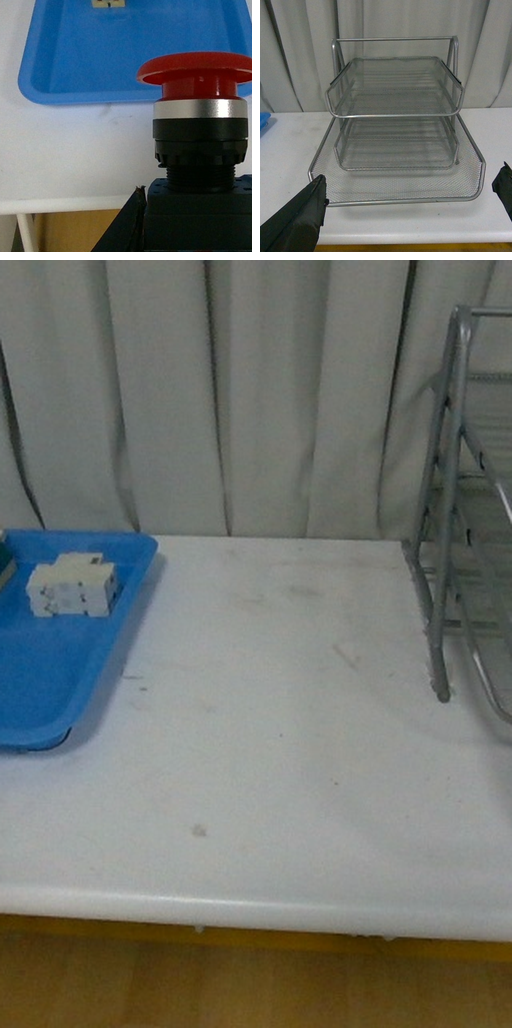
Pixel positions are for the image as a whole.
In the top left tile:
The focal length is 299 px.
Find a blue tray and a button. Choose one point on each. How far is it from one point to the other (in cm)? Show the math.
Blue tray: at (63, 42), depth ≈ 38.1 cm
Button: at (200, 132), depth ≈ 7.8 cm
Gap in the image plane ≈ 18.0 cm
Depth gap = 38.1 − 7.8 = 30.3 cm
Straight-line distance = √(gap in the image plane² + depth gap²) = √(18.0² + 30.3²) = 35.2 cm
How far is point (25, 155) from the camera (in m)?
0.309
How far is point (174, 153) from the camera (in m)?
0.080
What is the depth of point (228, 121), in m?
0.080
